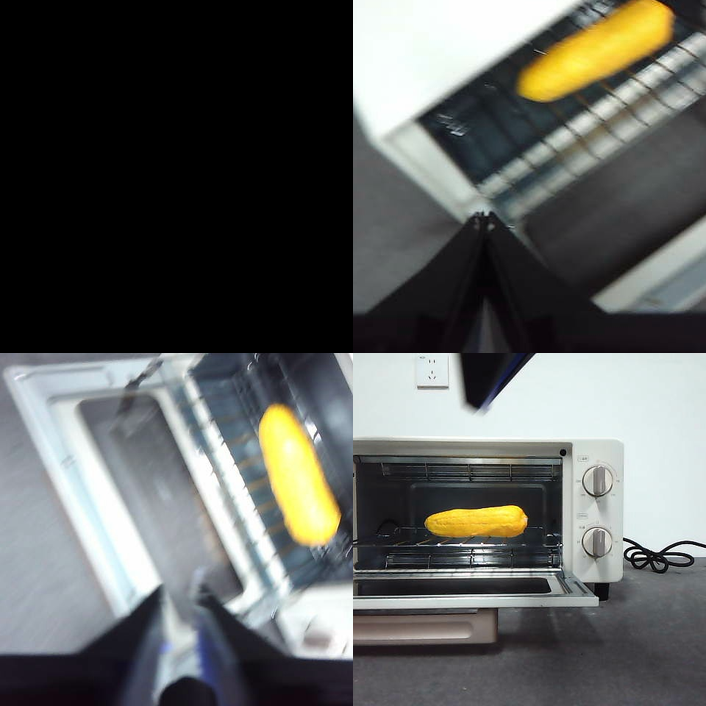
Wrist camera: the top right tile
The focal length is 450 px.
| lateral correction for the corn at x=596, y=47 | right |
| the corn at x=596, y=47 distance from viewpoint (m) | 0.32 |
